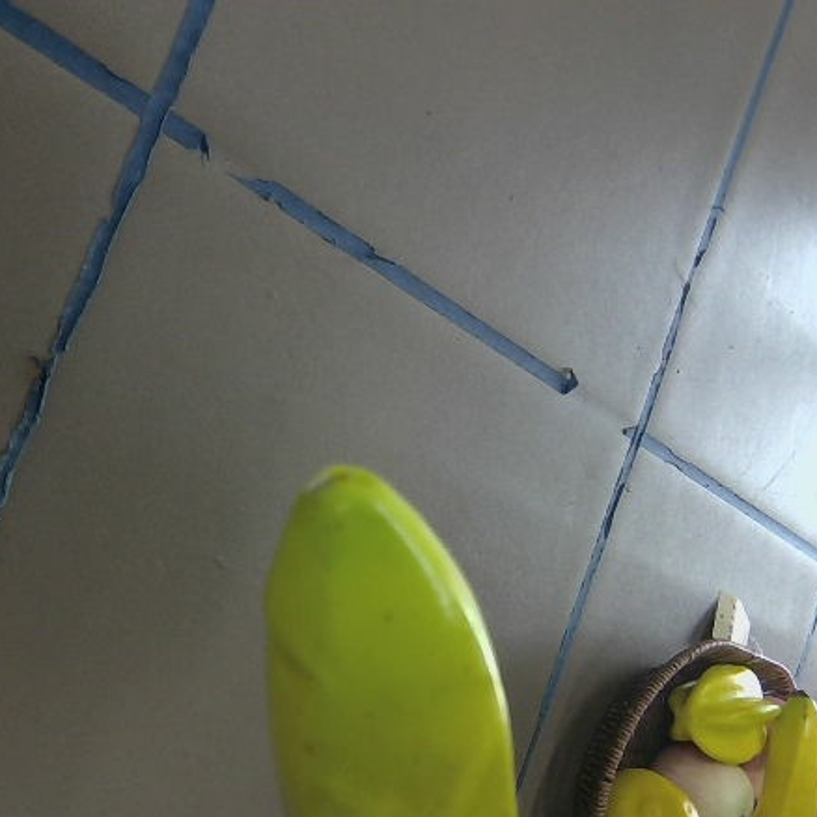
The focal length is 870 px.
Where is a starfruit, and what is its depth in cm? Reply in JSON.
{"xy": [724, 713], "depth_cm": 63.5}
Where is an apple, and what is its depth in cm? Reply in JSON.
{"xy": [720, 791], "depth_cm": 63.1}
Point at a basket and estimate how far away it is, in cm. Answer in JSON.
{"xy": [633, 732], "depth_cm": 59.2}
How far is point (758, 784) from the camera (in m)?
0.661
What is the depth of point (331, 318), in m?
0.420
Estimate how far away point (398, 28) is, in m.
0.416
